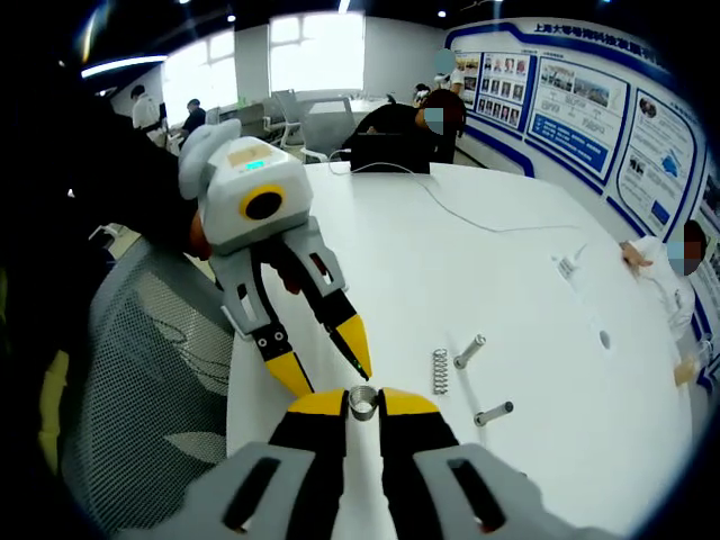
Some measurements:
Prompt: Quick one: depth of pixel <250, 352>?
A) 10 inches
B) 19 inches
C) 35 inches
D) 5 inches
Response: A)

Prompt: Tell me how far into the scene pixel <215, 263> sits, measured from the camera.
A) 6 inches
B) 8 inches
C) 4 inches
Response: A)

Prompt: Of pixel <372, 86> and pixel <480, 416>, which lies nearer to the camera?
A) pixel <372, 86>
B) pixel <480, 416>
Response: B)

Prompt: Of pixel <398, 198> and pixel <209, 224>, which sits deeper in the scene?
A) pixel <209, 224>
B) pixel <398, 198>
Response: B)

